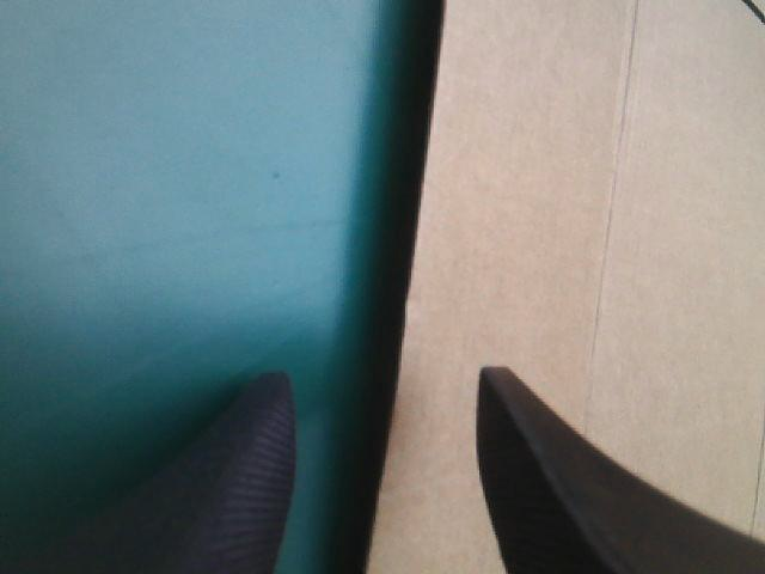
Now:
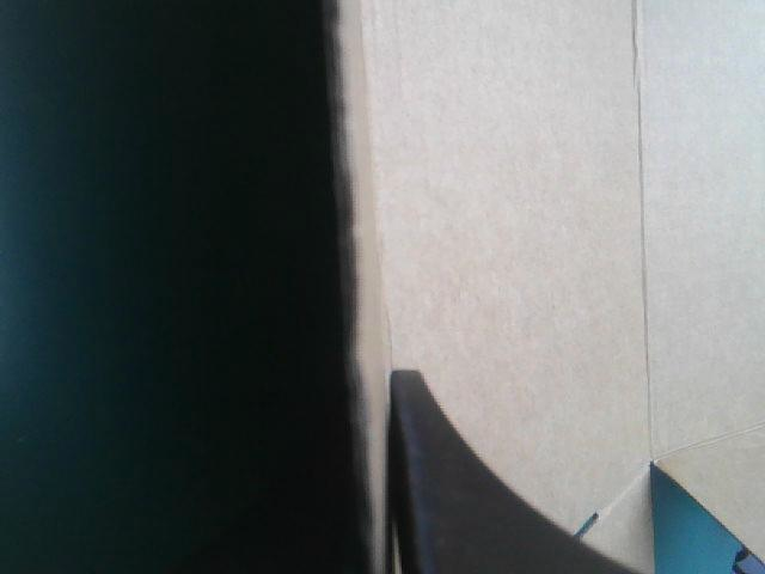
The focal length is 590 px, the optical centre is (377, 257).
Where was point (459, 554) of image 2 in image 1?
on the gripper
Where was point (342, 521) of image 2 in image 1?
on the gripper
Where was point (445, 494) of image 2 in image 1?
on the gripper
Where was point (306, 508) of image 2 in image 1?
on the gripper
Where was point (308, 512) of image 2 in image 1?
on the gripper
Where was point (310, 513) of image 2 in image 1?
on the gripper
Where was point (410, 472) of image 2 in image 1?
on the gripper
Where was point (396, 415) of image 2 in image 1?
on the gripper
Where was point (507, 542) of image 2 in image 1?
on the gripper
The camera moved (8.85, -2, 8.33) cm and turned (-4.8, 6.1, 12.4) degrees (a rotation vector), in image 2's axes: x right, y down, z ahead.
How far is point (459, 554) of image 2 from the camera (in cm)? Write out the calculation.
In image 1: it moves with the camera, so can't triangulate
Estimated depth: about 6.1 cm
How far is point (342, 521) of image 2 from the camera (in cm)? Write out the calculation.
In image 1: it moves with the camera, so can't triangulate
Estimated depth: about 6.9 cm
